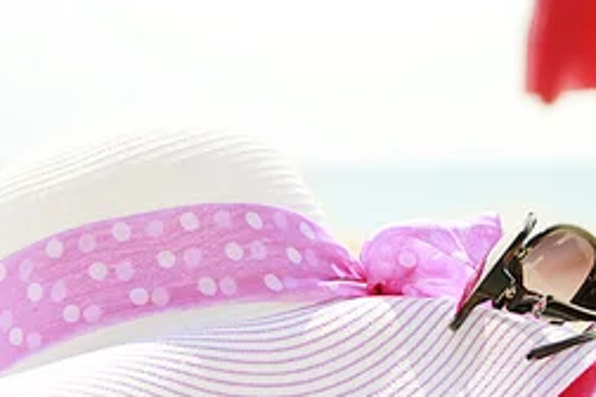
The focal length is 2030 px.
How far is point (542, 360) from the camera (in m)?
0.984
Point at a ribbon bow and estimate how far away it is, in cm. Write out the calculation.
Location: (426, 258)
Opposite edges: (358, 272), (500, 237)
Span in the image = sqrt((500 - 358)^2 + (272 - 237)^2) = 146 px
Physical span: about 7.6 cm
Distance from the camera = focal length * physical span / span in the image = 2030 * 7.6 / 146 = 105.7 cm
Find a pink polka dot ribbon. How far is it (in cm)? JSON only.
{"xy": [188, 275], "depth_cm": 101.6}
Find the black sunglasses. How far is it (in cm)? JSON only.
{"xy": [547, 282], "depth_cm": 103.0}
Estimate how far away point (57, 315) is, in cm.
101.1
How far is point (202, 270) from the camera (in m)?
1.018
